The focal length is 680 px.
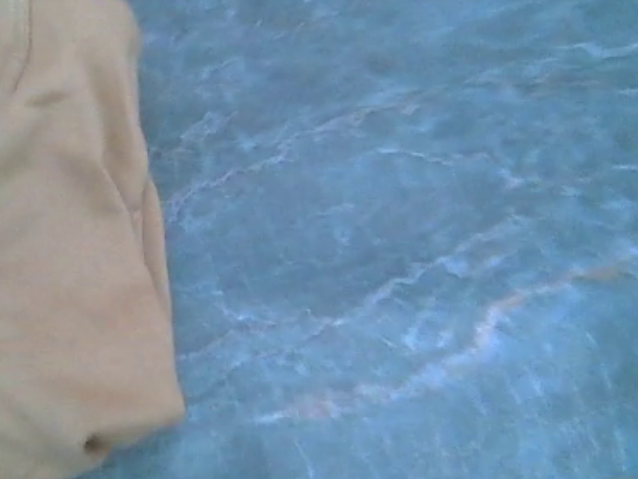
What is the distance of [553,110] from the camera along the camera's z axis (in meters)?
0.313

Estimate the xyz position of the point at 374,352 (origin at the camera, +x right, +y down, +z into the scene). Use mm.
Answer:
(21, 44, 262)

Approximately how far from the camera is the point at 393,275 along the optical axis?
0.894 ft

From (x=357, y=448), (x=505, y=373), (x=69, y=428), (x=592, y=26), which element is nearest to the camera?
(x=69, y=428)

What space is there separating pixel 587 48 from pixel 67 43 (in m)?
0.233

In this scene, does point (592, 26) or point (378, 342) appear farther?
point (592, 26)

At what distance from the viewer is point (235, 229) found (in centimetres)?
26.1

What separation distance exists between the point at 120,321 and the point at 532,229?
0.177 meters

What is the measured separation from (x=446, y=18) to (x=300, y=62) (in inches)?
2.85

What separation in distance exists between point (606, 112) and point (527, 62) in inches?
1.64

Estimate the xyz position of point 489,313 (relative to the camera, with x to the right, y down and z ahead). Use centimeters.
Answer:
(6.8, 3.0, 27.9)

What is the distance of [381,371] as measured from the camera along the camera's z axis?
26.1cm

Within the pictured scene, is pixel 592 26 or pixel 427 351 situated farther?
pixel 592 26

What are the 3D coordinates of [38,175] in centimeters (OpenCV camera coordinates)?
(-8.8, -2.0, 20.4)

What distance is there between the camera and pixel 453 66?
306 millimetres

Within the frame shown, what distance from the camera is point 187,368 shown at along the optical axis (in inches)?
9.52

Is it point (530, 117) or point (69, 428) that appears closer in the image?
point (69, 428)

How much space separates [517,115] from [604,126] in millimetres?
42

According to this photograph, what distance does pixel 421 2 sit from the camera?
1.018 ft

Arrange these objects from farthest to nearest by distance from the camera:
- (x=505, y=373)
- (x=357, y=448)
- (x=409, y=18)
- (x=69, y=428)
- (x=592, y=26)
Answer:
1. (x=592, y=26)
2. (x=409, y=18)
3. (x=505, y=373)
4. (x=357, y=448)
5. (x=69, y=428)

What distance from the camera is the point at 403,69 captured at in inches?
11.76

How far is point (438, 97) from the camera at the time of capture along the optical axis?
0.983 feet

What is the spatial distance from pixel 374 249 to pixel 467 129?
0.070 metres
